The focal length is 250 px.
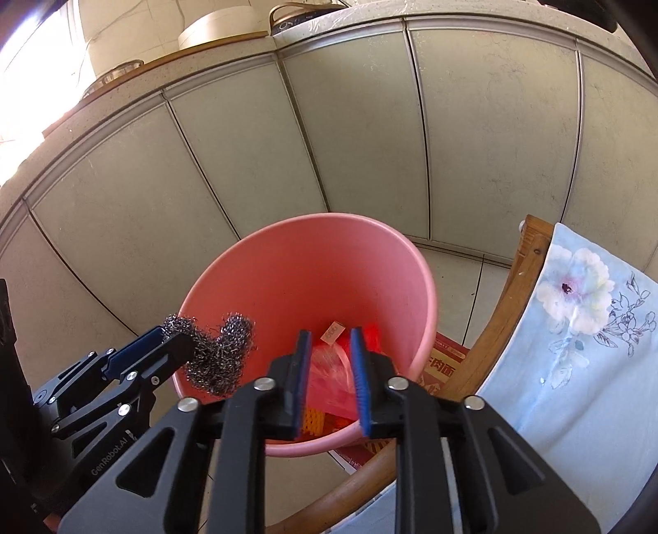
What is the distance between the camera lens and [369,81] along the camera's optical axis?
49.4cm

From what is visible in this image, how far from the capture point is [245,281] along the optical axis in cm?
26.8

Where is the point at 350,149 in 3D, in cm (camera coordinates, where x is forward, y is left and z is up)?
(68.6, -6.2, 35.9)

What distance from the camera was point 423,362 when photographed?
129 mm

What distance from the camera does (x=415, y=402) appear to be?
0.065m

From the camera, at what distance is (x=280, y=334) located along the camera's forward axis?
318mm

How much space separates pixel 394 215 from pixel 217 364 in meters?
0.740

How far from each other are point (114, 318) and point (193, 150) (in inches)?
15.87

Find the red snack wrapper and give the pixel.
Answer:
(333,378)

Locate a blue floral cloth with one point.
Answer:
(576, 329)

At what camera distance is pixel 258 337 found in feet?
0.954

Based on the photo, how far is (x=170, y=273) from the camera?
1.591 feet

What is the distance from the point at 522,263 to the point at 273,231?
24.2cm

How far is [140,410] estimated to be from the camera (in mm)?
77

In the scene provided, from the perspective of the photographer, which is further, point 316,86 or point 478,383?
point 316,86

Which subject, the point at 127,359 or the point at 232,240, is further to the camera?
the point at 232,240

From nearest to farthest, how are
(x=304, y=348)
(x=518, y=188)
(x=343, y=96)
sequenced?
(x=304, y=348) < (x=518, y=188) < (x=343, y=96)

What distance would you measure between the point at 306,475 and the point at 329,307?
0.457 m

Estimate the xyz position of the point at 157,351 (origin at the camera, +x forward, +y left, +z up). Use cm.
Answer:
(11.4, 9.7, -4.6)

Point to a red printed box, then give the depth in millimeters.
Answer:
(444, 366), 335 millimeters
